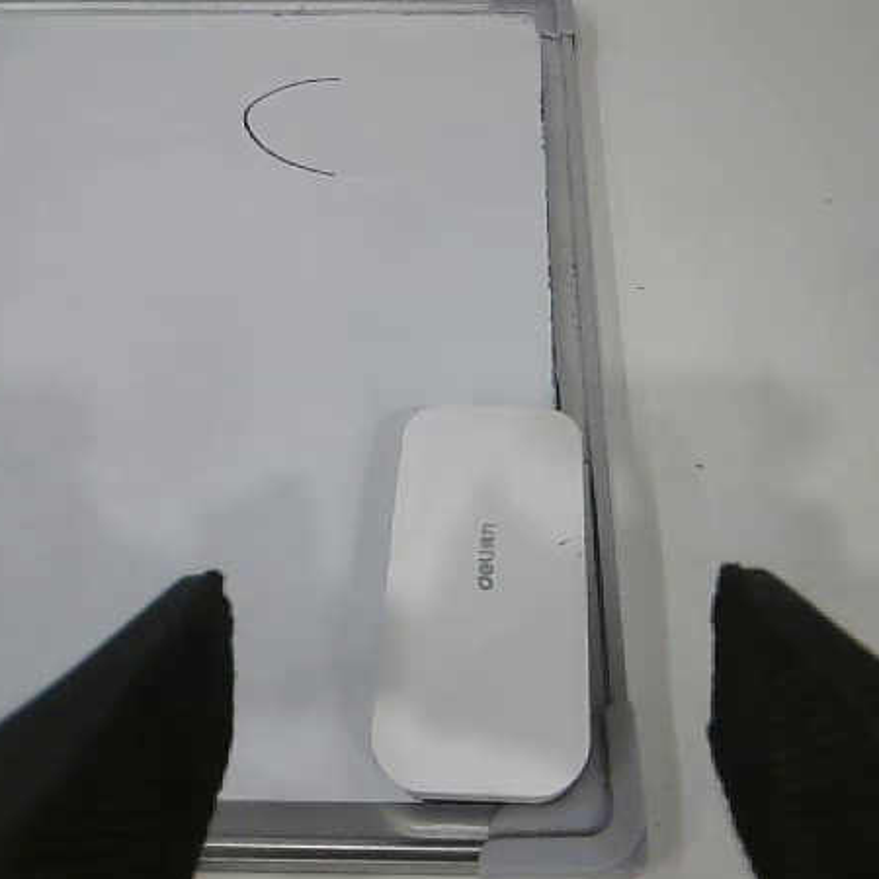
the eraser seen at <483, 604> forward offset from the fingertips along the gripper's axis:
13.5 cm.
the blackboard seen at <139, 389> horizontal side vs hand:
Left.
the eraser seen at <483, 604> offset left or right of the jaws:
Right: 0.7 cm.
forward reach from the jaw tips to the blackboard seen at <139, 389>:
24.5 cm.
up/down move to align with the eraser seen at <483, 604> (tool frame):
Down: 8.9 cm.
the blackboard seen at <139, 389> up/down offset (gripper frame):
Down: 6.4 cm.
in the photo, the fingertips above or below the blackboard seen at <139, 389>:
Below.
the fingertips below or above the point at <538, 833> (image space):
Above.
